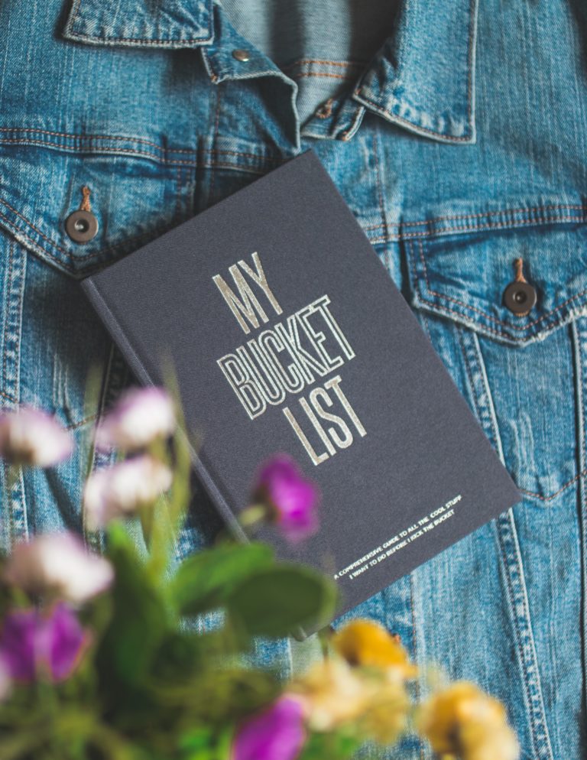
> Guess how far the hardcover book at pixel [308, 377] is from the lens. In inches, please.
About 26.3 in
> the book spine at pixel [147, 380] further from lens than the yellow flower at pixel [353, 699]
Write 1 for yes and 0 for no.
1
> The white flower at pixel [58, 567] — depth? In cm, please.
About 38.0 cm
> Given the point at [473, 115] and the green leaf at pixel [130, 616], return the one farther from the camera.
The point at [473, 115]
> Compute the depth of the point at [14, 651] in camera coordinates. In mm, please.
About 378 mm
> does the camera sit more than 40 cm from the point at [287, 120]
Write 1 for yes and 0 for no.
1
